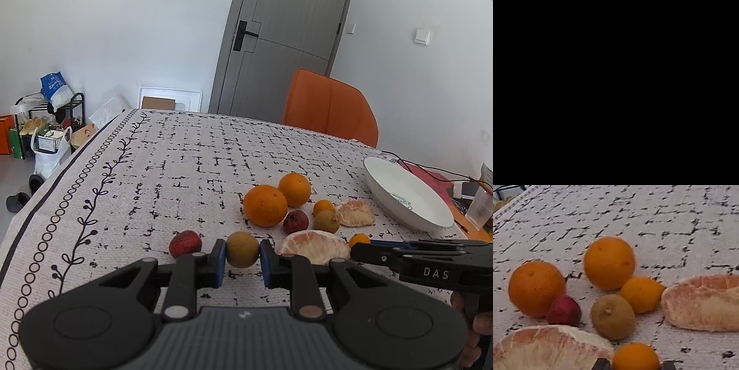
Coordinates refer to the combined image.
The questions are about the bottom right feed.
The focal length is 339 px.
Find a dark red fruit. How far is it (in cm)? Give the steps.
Position in the image: (564, 310)
Edge pixels: (549, 308), (581, 311)
Apparent size = sqrt((581 - 549)^2 + (311 - 308)^2) = 32 px
Physical size: about 2.1 cm
Distance from the camera = focal length * physical size / apparent size = 339 * 2.1 / 32 = 22.2 cm
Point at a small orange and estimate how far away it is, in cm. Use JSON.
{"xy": [635, 366], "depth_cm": 15.8}
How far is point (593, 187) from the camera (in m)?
0.45
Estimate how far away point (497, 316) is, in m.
0.25
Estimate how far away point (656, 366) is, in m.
0.16
